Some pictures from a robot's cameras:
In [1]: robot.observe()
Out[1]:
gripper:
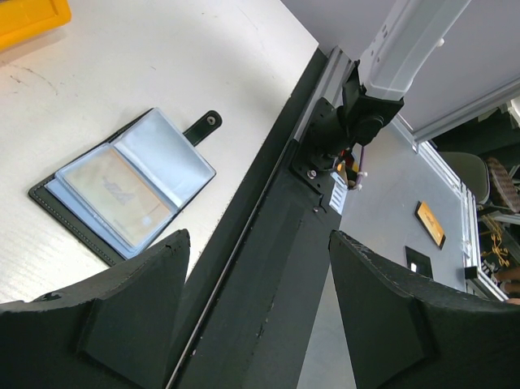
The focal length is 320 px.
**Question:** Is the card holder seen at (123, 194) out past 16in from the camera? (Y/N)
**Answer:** N

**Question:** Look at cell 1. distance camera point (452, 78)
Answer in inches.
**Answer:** 26.3in

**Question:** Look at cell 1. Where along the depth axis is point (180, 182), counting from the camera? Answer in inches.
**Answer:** 13.4in

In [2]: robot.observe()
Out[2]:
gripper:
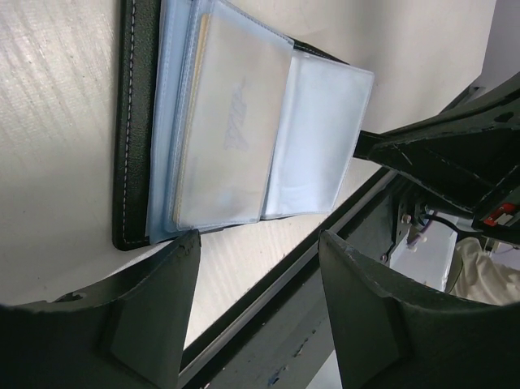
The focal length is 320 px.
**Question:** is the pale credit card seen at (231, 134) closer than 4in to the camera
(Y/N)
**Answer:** N

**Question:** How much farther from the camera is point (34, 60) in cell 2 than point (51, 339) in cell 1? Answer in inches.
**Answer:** 1.5in

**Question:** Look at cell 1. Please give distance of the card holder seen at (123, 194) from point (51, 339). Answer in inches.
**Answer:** 10.3in

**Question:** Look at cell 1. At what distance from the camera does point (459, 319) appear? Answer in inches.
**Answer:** 2.0in

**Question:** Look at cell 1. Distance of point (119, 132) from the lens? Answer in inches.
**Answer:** 12.7in

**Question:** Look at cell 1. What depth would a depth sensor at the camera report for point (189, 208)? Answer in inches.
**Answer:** 13.6in

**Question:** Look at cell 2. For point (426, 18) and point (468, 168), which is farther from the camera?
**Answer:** point (426, 18)

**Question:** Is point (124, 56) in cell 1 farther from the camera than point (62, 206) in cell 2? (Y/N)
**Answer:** Y

